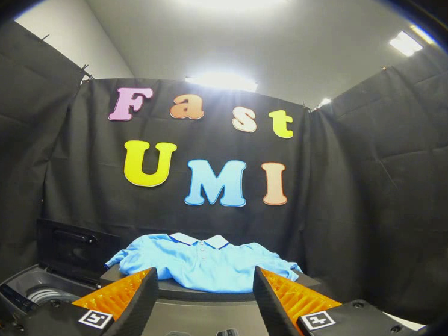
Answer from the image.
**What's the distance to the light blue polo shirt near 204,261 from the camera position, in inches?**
14.3 in

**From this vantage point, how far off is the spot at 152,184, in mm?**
1110 mm

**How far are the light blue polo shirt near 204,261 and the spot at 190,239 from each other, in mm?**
144 mm

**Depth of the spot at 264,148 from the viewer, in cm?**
130.6 cm

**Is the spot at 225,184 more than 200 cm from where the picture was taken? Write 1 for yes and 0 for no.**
0

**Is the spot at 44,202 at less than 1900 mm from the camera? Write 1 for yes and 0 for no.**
1

